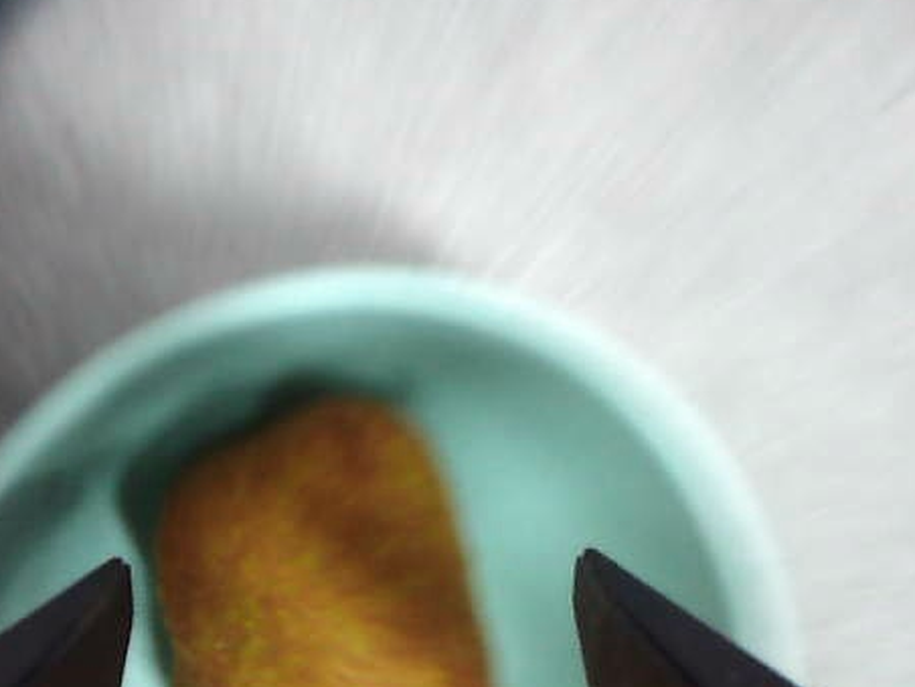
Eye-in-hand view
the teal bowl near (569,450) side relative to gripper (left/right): Right.
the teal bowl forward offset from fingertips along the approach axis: 1 inch.
